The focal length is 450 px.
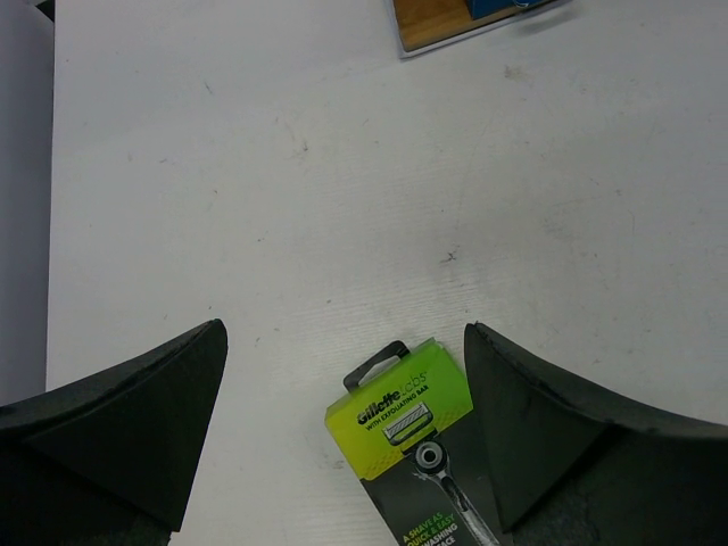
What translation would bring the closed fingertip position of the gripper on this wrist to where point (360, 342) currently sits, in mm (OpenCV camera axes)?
(4, 36, 219)

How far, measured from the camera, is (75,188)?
1.538 ft

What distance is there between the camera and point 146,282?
426mm

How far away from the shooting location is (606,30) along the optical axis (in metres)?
0.37

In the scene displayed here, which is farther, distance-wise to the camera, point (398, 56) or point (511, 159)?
point (398, 56)

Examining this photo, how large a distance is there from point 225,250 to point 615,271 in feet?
1.07

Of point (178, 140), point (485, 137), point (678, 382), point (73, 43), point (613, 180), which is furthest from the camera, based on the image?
point (73, 43)

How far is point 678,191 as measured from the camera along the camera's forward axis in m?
0.34

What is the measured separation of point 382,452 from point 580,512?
238 millimetres

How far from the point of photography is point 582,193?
1.150ft

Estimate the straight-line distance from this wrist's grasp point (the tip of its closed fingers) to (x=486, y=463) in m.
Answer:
0.18

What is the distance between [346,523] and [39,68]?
2.017ft

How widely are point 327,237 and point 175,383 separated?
292 mm

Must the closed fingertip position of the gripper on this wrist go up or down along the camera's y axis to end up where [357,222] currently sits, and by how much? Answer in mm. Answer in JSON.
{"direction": "up", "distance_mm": 65}

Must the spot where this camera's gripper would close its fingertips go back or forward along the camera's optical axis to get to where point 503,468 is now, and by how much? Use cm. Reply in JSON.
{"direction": "back", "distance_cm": 4.0}

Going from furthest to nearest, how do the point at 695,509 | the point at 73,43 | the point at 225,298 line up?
1. the point at 73,43
2. the point at 225,298
3. the point at 695,509

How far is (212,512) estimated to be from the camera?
14.53 inches

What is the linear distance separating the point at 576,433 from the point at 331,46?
44.0 cm

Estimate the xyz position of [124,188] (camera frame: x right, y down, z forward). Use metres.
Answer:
(-0.242, -0.092, 0.454)

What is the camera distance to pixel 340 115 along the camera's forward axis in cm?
41.3

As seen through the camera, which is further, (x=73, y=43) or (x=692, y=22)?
(x=73, y=43)

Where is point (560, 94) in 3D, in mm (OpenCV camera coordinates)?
(166, -153, 370)

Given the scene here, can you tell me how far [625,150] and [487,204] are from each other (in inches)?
4.47

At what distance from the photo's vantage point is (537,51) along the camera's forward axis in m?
0.38

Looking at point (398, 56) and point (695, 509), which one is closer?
point (695, 509)

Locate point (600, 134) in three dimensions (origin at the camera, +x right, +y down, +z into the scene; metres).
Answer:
(0.192, -0.115, 0.356)

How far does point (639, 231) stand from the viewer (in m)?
0.34
